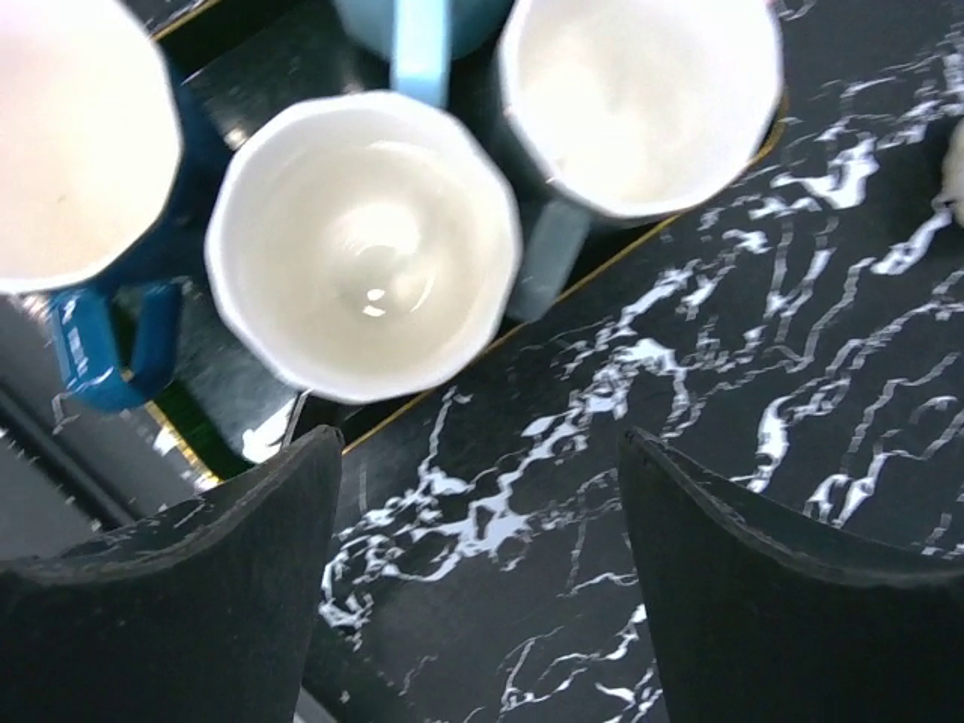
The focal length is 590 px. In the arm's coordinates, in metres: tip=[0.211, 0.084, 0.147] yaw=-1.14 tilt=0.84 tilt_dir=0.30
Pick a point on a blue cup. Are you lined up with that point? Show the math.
Blue cup: at (419, 36)
Going straight down, the gripper lands at: (443, 396)
Offset right in the image ≈ -0.013 m
Offset up in the image ≈ 0.115 m
Image right, in the arm's axes = (cos(yaw), sin(yaw)) = (cos(-1.14), sin(-1.14)) = (0.418, -0.909)
Image up, in the arm's axes = (-sin(yaw), cos(yaw)) = (0.909, 0.418)
Move = offset right × image right + offset up × image up = -0.013 × (0.418, -0.909) + 0.115 × (0.909, 0.418) = (0.099, 0.060) m
Target = tip + move = (0.211, 0.084) + (0.099, 0.060) = (0.310, 0.144) m
Length of the move = √(0.099² + 0.060²) = 0.116 m
Lined up (within 0.02 m)? 0.116 ≥ 0.02, so no
